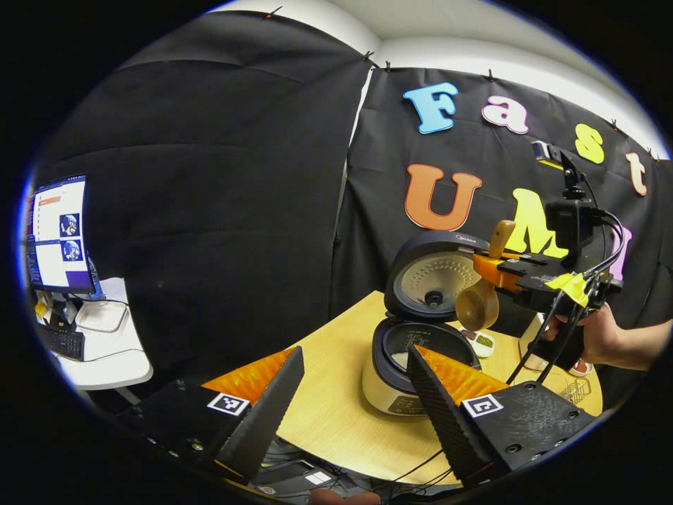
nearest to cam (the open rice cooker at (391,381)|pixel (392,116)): open rice cooker at (391,381)
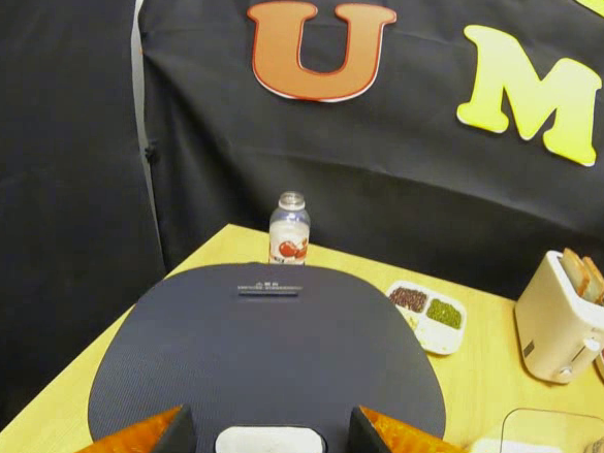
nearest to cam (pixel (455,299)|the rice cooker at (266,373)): rice cooker at (266,373)
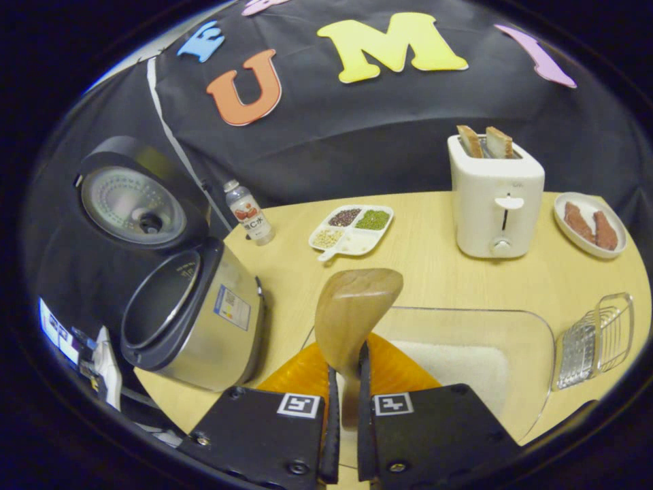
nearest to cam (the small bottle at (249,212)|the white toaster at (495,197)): white toaster
